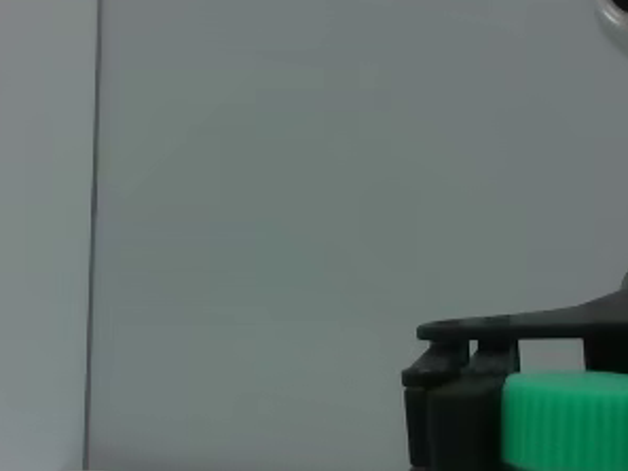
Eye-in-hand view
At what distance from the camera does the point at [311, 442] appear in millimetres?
The point at [311, 442] sits about 796 millimetres away.

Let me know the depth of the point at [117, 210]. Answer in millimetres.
Somewhere near 799 millimetres.

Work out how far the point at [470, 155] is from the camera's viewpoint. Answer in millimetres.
The camera is 752 millimetres from the point at [470, 155].

